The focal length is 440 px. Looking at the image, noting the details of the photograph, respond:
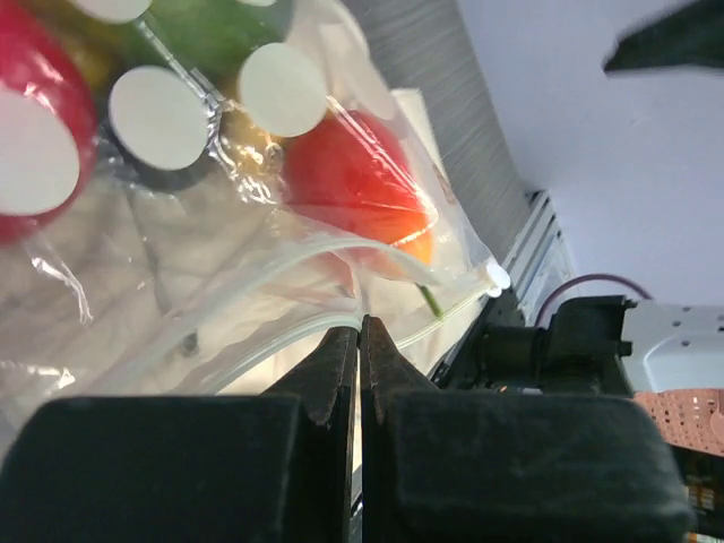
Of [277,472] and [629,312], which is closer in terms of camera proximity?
[277,472]

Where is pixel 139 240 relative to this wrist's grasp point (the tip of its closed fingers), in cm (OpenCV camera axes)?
(-9.4, -3.1, 4.1)

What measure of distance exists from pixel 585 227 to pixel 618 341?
13.89 inches

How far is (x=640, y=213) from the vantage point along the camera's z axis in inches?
24.06

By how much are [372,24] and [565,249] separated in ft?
1.55

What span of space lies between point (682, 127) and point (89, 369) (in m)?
0.64

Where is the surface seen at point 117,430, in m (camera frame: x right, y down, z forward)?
(-0.019, 0.012, 0.033)

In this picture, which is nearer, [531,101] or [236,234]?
[236,234]

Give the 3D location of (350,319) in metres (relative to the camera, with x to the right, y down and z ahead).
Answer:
(-0.004, 0.014, 0.139)

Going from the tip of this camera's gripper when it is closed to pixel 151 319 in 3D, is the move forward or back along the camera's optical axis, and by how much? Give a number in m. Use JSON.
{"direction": "forward", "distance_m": 0.041}

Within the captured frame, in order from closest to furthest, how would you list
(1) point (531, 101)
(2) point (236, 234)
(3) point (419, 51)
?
1. (2) point (236, 234)
2. (3) point (419, 51)
3. (1) point (531, 101)

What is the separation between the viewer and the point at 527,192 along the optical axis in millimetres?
677

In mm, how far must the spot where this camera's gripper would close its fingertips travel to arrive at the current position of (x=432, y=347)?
215

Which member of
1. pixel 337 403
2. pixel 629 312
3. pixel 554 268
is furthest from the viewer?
pixel 554 268

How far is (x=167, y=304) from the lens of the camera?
0.20 metres

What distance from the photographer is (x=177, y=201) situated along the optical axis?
202mm

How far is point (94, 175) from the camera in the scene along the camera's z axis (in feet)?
0.59

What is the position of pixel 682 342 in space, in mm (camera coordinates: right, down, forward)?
(245, 52, 335)

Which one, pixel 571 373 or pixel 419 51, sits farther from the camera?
pixel 419 51

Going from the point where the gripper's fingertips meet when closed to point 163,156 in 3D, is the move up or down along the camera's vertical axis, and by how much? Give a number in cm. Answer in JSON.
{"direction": "up", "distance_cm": 6.4}

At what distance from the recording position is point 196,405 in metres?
0.04

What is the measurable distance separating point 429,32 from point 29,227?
430 mm

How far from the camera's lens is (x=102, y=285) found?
0.18 m

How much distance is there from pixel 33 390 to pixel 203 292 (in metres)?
0.07

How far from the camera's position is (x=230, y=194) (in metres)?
0.21

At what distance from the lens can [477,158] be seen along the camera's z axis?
519 millimetres

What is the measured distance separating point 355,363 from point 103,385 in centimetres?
12.5
